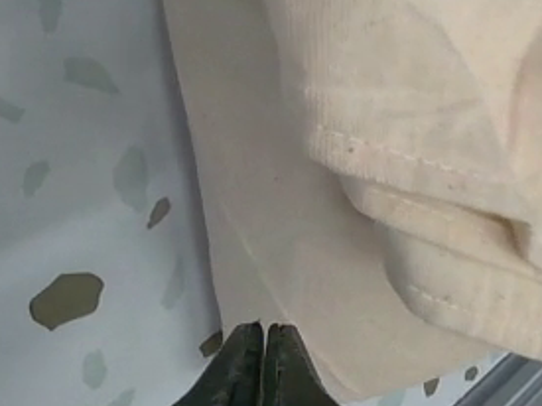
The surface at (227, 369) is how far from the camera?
12cm, roughly.
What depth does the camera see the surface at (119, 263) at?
The camera is 19cm from the surface at (119, 263).
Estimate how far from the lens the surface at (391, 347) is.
It's about 20cm away.
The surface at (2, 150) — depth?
About 16cm.
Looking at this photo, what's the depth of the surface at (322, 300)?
It's 19cm away.
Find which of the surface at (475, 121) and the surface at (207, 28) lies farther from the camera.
The surface at (207, 28) is further.
